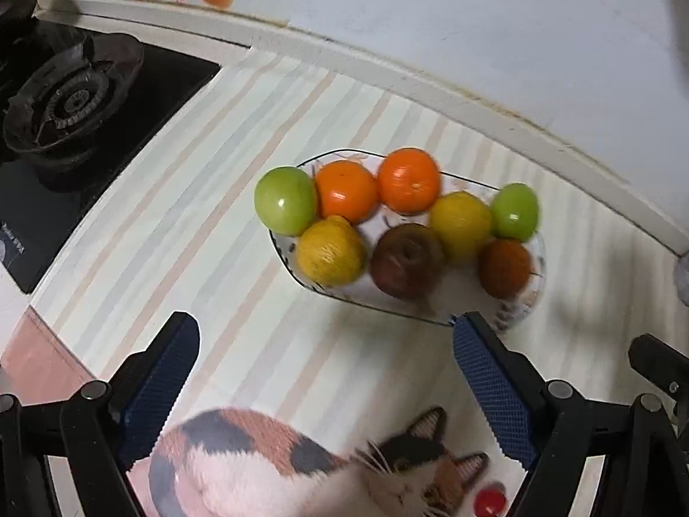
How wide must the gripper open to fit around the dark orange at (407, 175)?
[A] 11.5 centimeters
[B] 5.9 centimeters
B

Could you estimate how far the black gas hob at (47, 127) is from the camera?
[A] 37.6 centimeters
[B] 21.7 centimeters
A

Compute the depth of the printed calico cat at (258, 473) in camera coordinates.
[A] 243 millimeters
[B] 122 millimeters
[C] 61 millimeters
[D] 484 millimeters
A

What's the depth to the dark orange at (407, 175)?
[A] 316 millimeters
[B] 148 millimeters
A

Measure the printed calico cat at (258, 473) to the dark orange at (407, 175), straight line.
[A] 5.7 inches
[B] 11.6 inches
B

